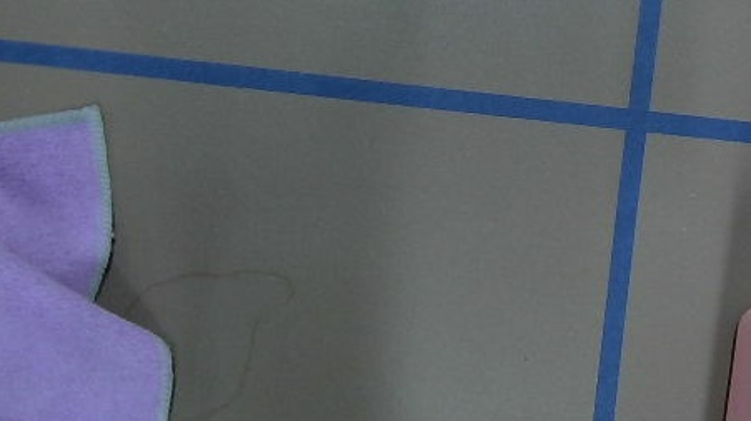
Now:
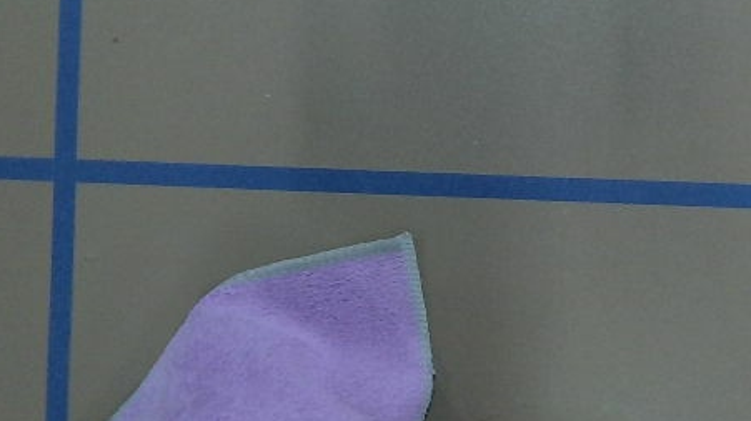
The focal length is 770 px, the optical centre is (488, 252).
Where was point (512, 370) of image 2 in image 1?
[188, 239]
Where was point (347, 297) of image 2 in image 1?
[36, 161]
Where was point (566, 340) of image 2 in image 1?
[239, 214]
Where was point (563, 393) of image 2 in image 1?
[234, 262]
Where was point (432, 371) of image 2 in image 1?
[110, 234]
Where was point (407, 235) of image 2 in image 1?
[94, 108]
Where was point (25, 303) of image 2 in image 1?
out of view
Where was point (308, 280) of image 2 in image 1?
[0, 143]
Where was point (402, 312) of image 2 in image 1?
[87, 178]
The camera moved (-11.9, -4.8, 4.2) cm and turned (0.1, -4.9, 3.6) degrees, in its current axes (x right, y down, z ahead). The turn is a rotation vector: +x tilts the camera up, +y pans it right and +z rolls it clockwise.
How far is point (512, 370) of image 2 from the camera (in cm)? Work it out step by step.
Match in image 1: (188, 239)
Lens distortion: small
Without the rotation = (188, 239) rotated by (-0.1, 4.9, -3.6) degrees = (261, 257)
Disparity in x = 261 − 512 = -251 px
Pixels from centre = 261 − 488 = -227 px
Depth = (focal length × move right − pixels from centre × move ahead) / disparity = (770 × (-11.9) − (-227) × 4.2) / (-251) = (-9163 − (-953.4)) / (-251) = -8209.6 / (-251) = 32.7 cm
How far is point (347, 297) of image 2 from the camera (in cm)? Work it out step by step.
Match in image 1: (36, 161)
Lens distortion: small
Without the rotation = (36, 161) rotated by (-0.1, 4.9, -3.6) degrees = (116, 192)
Disparity in x = 116 − 347 = -231 px
Pixels from centre = 116 − 488 = -372 px
Depth = (focal length × move right − pixels from centre × move ahead) / disparity = (770 × (-11.9) − (-372) × 4.2) / (-231) = (-9163 − (-1562.4)) / (-231) = -7600.6 / (-231) = 32.9 cm
